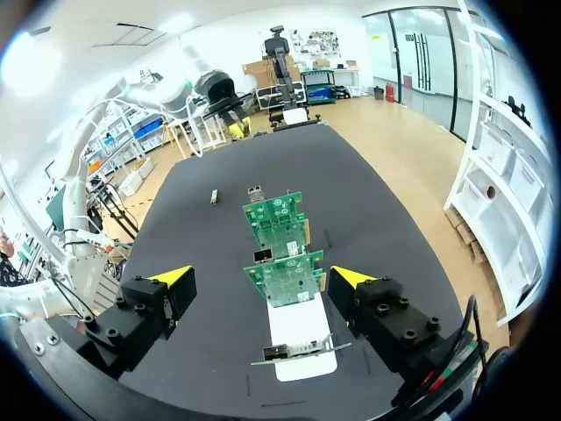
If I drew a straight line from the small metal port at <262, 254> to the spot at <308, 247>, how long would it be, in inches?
7.3
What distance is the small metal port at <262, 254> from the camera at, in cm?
14.3
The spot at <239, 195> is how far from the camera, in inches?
18.2
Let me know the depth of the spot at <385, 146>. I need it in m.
1.780
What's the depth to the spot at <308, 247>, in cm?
31.0
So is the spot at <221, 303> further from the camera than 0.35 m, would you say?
No
